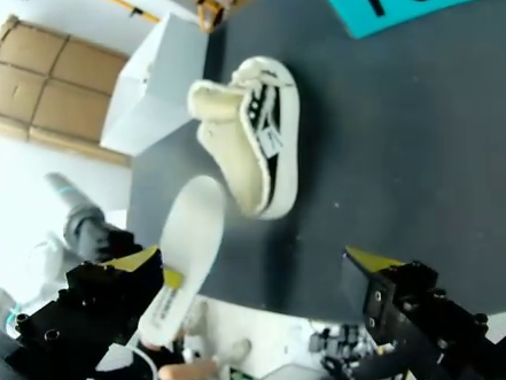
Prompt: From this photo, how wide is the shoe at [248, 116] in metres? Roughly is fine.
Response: 0.13

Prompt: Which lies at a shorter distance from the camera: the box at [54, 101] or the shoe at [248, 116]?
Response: shoe

